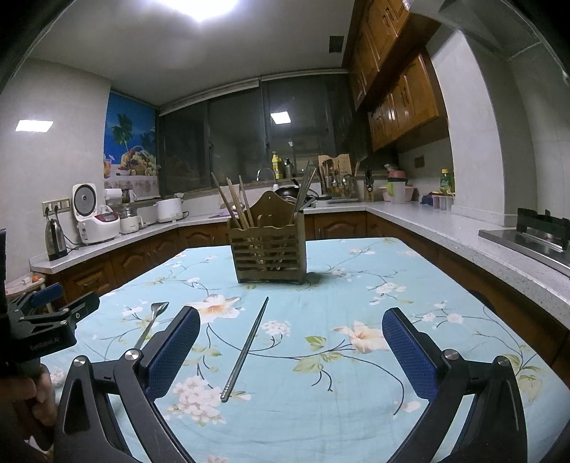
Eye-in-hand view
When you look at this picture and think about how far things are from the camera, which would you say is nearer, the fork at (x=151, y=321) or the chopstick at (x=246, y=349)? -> The chopstick.
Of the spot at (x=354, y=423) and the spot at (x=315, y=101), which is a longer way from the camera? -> The spot at (x=315, y=101).
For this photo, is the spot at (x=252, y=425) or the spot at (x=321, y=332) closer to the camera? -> The spot at (x=252, y=425).
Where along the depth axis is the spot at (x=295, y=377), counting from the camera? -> ~176 mm.
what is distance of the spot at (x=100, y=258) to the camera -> ~778 mm.
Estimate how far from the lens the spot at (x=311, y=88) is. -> ~1667 mm.
